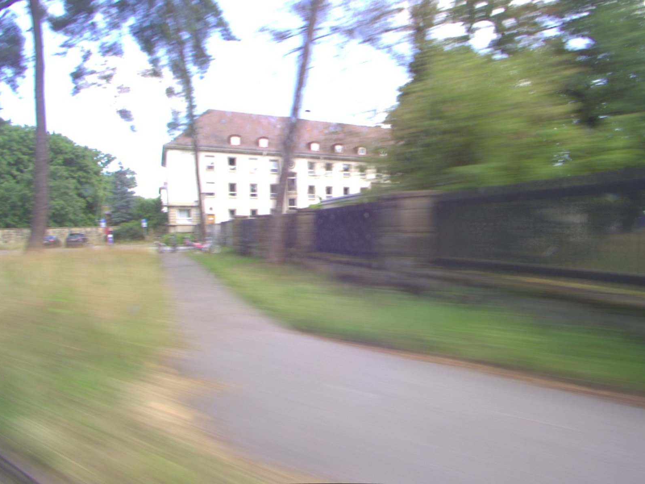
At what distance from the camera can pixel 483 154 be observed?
9.45 metres

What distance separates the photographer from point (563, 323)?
456cm

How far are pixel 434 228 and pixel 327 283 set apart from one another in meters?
3.05

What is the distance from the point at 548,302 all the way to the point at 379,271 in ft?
13.6

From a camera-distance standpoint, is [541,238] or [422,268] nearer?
[541,238]

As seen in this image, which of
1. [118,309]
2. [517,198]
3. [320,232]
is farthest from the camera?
[320,232]

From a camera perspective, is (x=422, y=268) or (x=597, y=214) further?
(x=422, y=268)

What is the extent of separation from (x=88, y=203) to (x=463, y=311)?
82.4 meters

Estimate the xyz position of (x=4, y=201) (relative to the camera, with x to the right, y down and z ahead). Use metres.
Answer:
(-44.44, -5.48, 56.81)

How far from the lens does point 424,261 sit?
7.70 metres

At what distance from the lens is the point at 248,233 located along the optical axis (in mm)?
22295

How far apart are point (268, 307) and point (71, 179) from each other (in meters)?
69.0

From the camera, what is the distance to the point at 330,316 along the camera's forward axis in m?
5.71

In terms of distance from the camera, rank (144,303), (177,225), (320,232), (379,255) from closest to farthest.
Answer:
(144,303), (379,255), (320,232), (177,225)

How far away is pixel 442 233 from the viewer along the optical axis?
7.09 m

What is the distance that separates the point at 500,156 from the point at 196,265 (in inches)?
458

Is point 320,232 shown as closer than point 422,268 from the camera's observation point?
No

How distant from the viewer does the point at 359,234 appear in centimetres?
1009

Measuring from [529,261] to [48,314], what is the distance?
6.19 m

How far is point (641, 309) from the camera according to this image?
153 inches

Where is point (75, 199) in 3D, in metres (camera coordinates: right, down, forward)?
(-37.49, -6.25, 61.34)

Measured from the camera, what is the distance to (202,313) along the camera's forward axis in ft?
22.7

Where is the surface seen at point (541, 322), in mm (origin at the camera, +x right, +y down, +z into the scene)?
(2805, 993, 4973)
